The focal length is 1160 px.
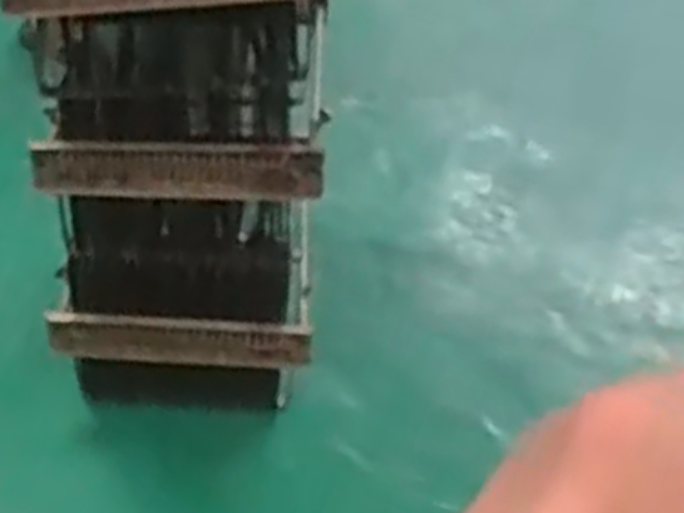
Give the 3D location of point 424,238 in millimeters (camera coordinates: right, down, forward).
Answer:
(159, -37, 2415)

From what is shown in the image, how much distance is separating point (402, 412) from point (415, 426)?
0.110ft

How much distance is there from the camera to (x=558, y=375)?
7.213ft

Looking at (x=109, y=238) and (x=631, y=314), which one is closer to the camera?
(x=109, y=238)

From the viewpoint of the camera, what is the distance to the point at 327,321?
2.146 m

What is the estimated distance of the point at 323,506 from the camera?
1.891m

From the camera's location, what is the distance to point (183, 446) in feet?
6.276

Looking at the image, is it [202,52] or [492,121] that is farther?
[492,121]

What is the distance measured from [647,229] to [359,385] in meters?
0.817

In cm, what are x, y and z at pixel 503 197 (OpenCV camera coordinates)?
(33.6, -12.9, 259.1)

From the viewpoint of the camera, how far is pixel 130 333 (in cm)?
182.4

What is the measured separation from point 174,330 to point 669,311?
998 mm

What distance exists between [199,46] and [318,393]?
71.8cm

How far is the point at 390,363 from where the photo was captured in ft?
6.933

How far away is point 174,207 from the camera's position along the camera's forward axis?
173.5 centimetres

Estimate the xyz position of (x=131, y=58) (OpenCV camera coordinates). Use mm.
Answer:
(-285, -269, 1551)

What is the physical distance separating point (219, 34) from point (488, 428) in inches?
34.30

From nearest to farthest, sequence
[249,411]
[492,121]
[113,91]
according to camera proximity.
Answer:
[113,91] → [249,411] → [492,121]

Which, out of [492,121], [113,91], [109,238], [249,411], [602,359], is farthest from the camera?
[492,121]

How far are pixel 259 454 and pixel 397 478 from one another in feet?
0.737

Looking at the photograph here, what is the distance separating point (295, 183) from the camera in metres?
1.666

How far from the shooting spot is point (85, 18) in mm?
1476

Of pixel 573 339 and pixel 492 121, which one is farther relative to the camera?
pixel 492 121
